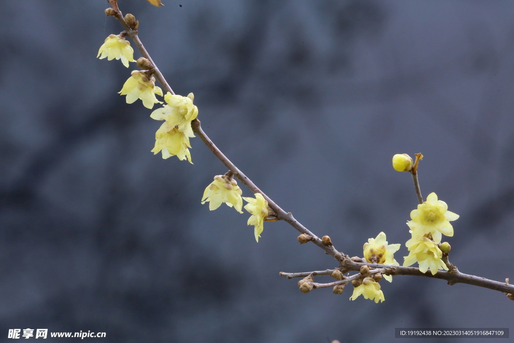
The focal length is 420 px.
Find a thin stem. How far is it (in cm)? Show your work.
Pixel: (306, 273)
Edge pixels: (280, 275), (335, 269)
Size in pixels = sqrt((335 - 280)**2 + (275 - 269)**2) = 55 px
Actual size ~ 2.5 cm
Depth = focal length * actual size / size in pixels = 420 * 2.5 / 55 = 19.1 cm
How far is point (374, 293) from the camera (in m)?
0.205
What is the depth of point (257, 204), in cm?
19.7
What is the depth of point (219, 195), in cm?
20.7
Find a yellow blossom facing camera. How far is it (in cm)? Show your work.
Pixel: (431, 219)
Edge pixels: (407, 245), (449, 211)
Size in pixels = sqrt((449 - 407)**2 + (245 - 211)**2) = 54 px
Actual size ~ 2.3 cm
Depth = focal length * actual size / size in pixels = 420 * 2.3 / 54 = 17.9 cm
